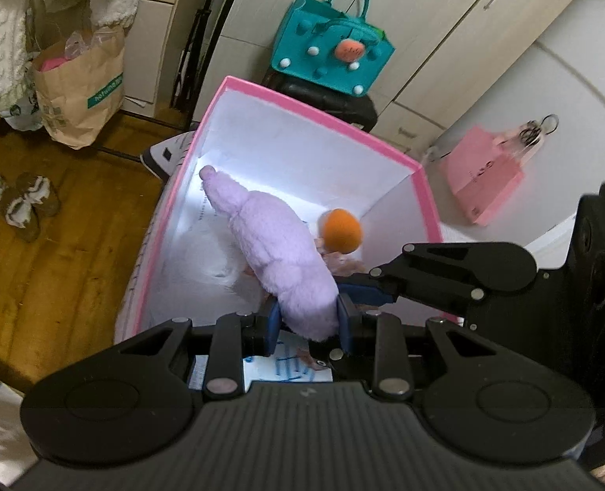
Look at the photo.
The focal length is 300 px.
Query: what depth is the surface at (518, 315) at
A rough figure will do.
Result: approximately 4 inches
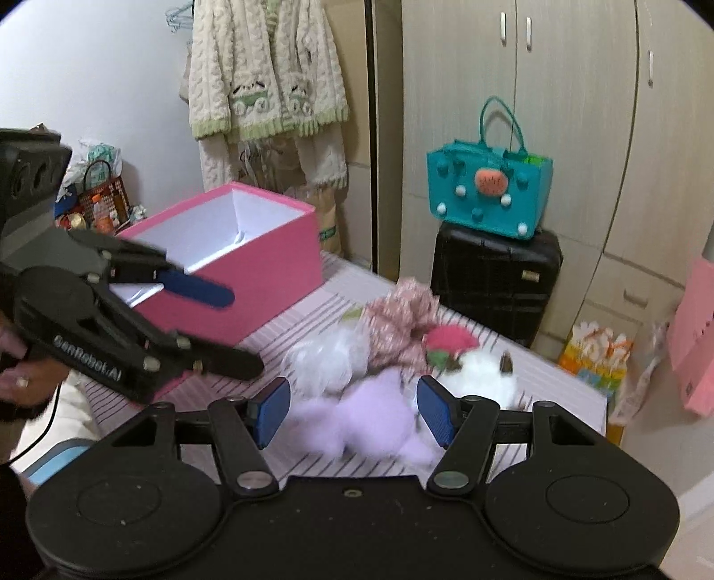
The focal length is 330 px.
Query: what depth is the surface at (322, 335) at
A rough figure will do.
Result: approximately 11 inches
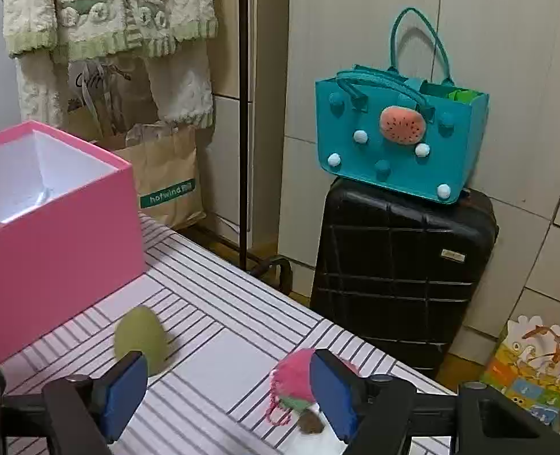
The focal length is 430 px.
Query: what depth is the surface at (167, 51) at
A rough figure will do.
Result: approximately 40 inches
